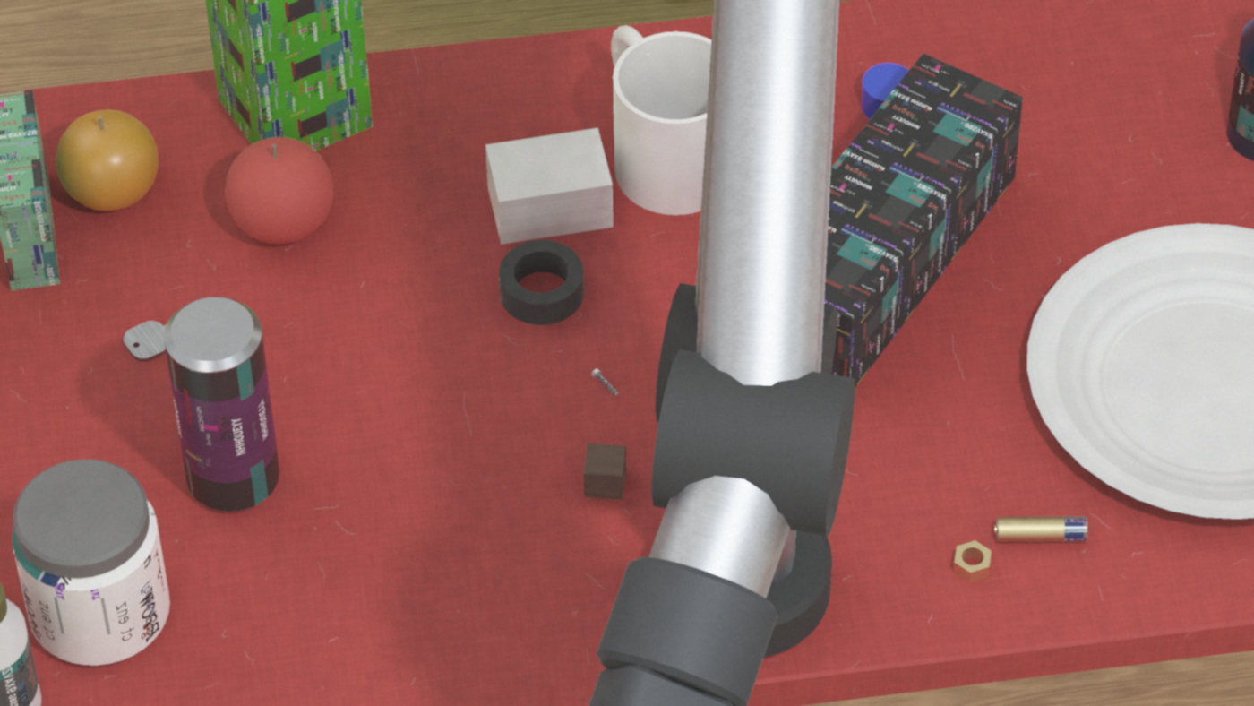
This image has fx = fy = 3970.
camera-to-nut at (974, 553) distance: 2.21 metres
viewer distance to the box at (912, 200): 2.29 metres
the block at (605, 471) depth value: 2.23 metres
the mug at (660, 117) observed depth: 2.42 metres
the box at (912, 200) → the surface at (55, 641) length: 0.55 metres
front-most of the surface at (55, 641), the surface at (660, 468): the surface at (660, 468)
measured depth of the surface at (301, 460): 2.26 metres
